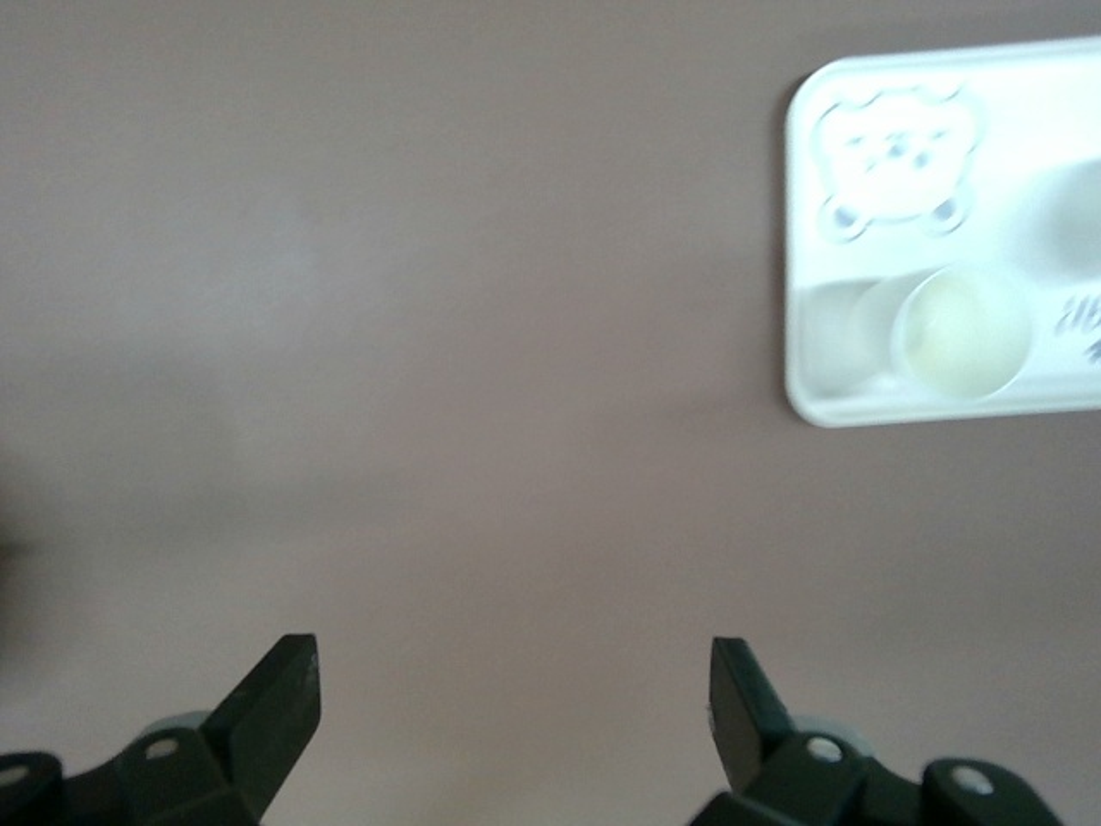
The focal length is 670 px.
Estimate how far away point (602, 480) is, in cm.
46.1
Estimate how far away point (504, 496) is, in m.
0.465
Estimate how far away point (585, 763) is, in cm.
51.0
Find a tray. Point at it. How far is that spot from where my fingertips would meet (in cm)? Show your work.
Where the fingertips would meet: pixel (514, 672), depth ≈ 16.4 cm
Tray: pixel (938, 162), depth ≈ 41.1 cm
Ahead = object depth − fingertip depth = 41.1 − 16.4 = 24.7 cm
Right of the fingertips ≈ 24.8 cm
Down from the fingertips ≈ -22.3 cm
Total distance = √(ahead² + right² + down²) = √(24.7² + 24.8² + (-22.3)²) = 41.5 cm
